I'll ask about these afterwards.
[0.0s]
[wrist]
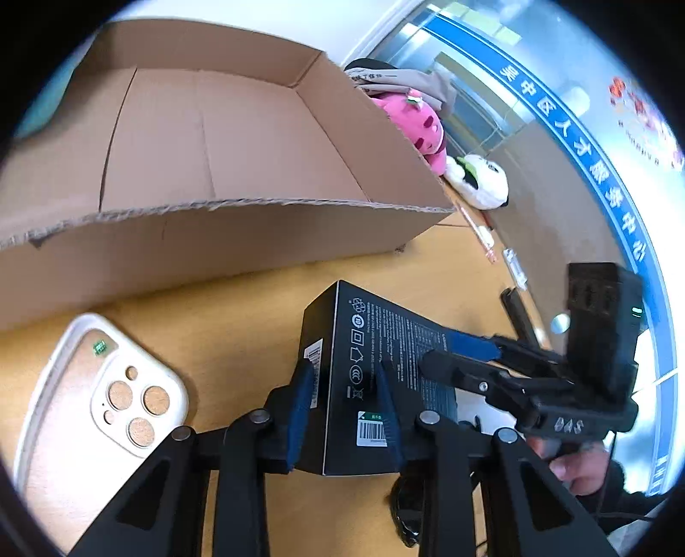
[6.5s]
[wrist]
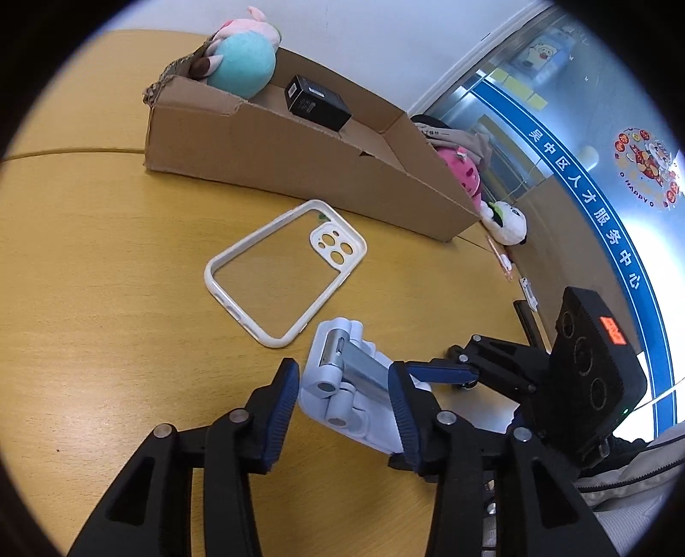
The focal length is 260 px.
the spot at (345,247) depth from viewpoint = 24.9 centimetres
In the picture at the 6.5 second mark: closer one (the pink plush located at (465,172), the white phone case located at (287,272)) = the white phone case
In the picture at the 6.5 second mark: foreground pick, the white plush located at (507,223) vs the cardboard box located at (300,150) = the cardboard box
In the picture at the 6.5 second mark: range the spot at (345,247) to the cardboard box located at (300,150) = 10.2 centimetres
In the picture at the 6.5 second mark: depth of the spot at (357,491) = 14.2 centimetres
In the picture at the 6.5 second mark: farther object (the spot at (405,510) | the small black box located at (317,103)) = the small black box located at (317,103)
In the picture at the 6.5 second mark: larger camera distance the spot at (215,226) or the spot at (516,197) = the spot at (516,197)
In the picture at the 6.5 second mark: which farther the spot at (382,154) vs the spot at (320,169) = the spot at (382,154)
